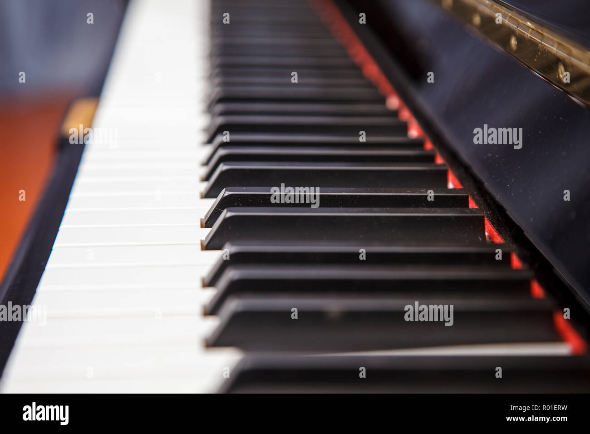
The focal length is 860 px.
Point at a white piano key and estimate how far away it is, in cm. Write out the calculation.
Location: (133, 254)
Opposite edges: (51, 254), (220, 253)
Apparent span = sqrt((220 - 51)^2 + (254 - 253)^2) = 169 px
Physical span: about 5.3 cm
Depth = focal length * physical span / apparent span = 860 * 5.3 / 169 = 27.0 cm
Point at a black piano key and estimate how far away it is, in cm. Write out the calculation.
Location: (377, 323)
Opposite edges: (215, 329), (552, 320)
Apparent span = sqrt((552 - 215)^2 + (329 - 320)^2) = 337 px
Physical span: about 9.2 cm
Depth = focal length * physical span / apparent span = 860 * 9.2 / 337 = 23.5 cm
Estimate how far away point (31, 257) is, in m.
0.27
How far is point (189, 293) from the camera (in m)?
0.25
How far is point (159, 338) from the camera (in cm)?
23.5
